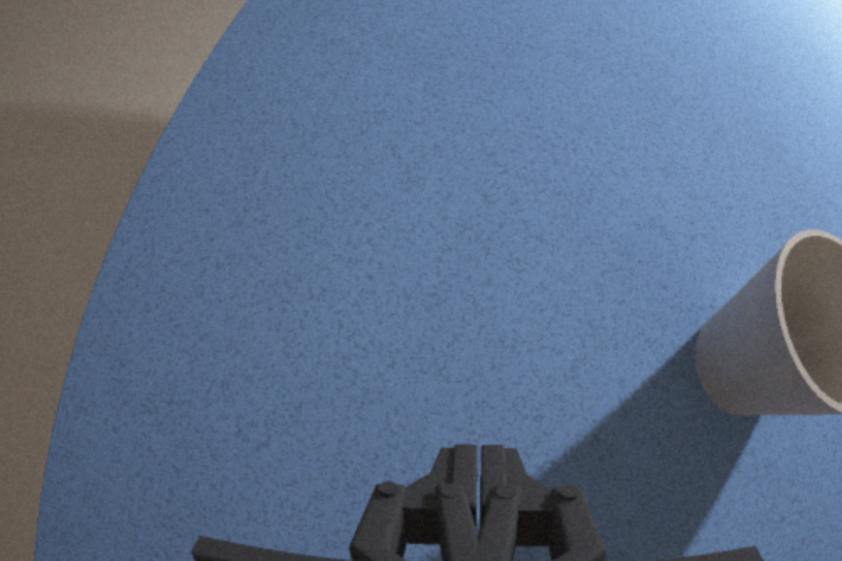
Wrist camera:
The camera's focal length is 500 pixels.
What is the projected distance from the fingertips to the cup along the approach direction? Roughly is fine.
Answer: 9 cm
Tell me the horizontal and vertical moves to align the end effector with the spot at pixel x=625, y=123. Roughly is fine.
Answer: Right by 9 cm and up by 10 cm
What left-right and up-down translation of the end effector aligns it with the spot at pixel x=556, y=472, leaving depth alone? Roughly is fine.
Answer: Right by 3 cm and down by 5 cm
